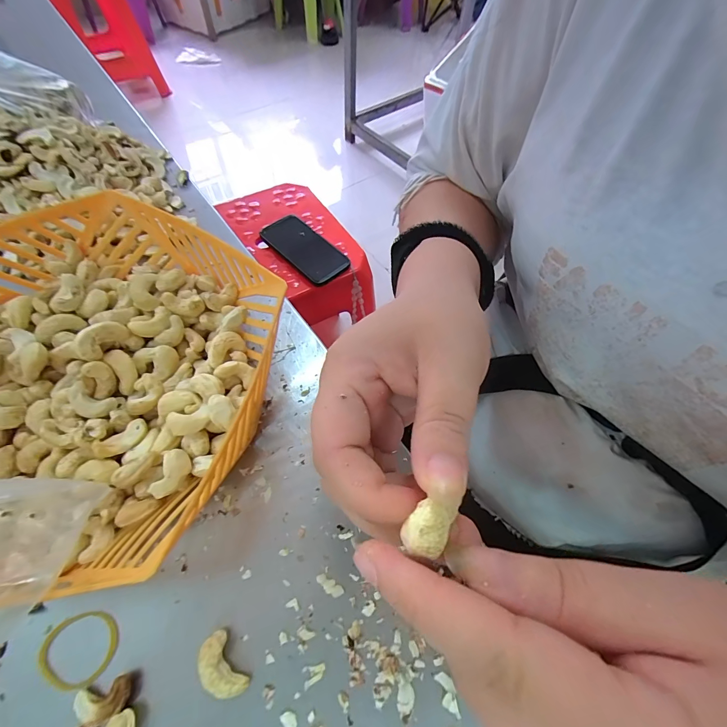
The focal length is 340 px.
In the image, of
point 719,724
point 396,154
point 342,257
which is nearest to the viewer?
point 719,724

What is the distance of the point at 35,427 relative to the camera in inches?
8.06

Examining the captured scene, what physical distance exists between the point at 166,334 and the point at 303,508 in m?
0.141

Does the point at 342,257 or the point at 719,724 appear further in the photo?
the point at 342,257

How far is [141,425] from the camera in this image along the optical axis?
0.198 m

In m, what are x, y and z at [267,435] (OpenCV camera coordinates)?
(-0.062, 0.047, 0.222)

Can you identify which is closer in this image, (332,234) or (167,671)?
(167,671)

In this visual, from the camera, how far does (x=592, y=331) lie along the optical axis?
170 millimetres

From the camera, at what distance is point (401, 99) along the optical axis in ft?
6.710

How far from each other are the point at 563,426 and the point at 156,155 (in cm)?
44.8

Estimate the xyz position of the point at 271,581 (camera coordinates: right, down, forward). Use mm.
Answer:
(-49, 117, 184)

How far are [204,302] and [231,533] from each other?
14.6cm

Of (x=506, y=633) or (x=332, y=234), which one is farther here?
(x=332, y=234)

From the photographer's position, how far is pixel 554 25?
0.518 feet

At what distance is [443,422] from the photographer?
0.111m

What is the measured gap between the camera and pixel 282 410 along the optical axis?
0.757ft

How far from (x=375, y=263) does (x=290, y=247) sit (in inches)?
29.91

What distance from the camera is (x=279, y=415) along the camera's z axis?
0.229 metres

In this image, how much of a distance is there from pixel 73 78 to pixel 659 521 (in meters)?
1.252

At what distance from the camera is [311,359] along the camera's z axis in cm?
25.1

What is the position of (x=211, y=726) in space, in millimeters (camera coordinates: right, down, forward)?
(-70, 167, 158)

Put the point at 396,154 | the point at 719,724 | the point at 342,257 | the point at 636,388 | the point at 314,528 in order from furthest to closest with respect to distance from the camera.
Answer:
the point at 396,154, the point at 342,257, the point at 314,528, the point at 636,388, the point at 719,724

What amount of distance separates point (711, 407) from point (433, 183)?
21.4cm
